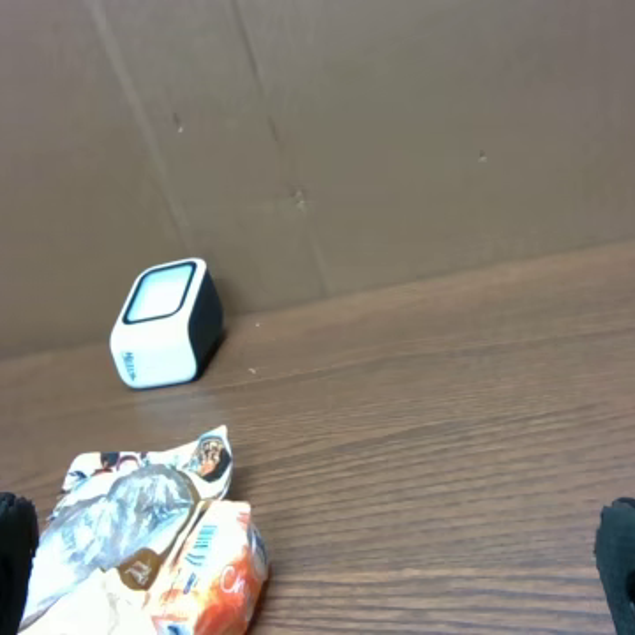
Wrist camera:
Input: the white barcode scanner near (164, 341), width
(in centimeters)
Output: Looks like 11.7 cm.
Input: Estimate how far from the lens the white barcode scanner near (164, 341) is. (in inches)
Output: Maybe 21.9 in.
